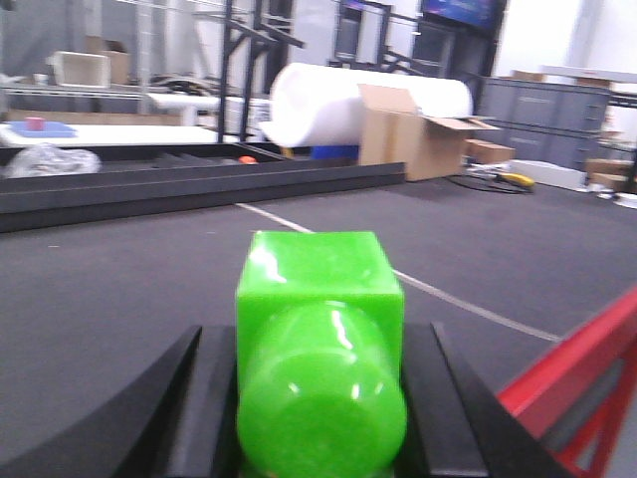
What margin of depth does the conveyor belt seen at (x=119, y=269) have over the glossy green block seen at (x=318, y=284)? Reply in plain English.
The gap is 29.4 inches.
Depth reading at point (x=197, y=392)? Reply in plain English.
3.8 inches from the camera.
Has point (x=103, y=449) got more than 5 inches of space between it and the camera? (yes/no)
no
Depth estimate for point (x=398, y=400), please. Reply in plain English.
3.5 inches from the camera.
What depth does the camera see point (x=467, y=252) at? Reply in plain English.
I'd say 42.6 inches.
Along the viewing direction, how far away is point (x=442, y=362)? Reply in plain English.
I'd say 4.1 inches.
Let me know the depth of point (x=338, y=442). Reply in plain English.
The camera is 3.3 inches from point (x=338, y=442).
